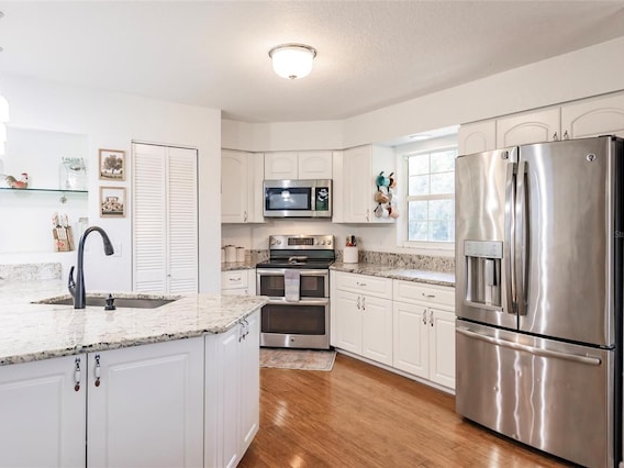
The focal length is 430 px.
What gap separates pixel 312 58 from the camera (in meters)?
2.79

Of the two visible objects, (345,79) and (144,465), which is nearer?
(144,465)

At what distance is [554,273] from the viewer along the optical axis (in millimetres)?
2389

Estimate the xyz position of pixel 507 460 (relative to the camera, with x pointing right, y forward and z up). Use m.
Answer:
(1.09, 2.44, -1.27)

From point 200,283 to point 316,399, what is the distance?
1.60 metres

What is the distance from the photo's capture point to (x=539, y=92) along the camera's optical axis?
9.78ft

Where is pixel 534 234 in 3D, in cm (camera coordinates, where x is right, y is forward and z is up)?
(126, 246, 0)

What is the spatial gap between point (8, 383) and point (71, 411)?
9.5 inches

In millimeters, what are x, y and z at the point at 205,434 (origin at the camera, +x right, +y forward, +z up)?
(-469, 1892, -886)

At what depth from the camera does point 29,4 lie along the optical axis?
2181 millimetres

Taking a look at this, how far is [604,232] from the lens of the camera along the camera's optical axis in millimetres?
2231

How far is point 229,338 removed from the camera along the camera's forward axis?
6.68 ft

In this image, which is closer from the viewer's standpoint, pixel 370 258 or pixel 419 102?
pixel 419 102

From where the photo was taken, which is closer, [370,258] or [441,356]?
[441,356]

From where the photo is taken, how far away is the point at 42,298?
7.95ft

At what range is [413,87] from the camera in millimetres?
3538

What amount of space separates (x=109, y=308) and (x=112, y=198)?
5.62 feet

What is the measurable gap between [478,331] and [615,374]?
73 cm

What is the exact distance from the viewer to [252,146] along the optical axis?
4755 millimetres

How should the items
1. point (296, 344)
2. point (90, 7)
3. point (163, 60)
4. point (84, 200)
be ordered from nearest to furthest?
point (90, 7), point (163, 60), point (84, 200), point (296, 344)

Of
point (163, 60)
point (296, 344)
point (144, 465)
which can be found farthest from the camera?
point (296, 344)

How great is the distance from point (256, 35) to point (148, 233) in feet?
6.75

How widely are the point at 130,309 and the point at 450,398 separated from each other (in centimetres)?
243
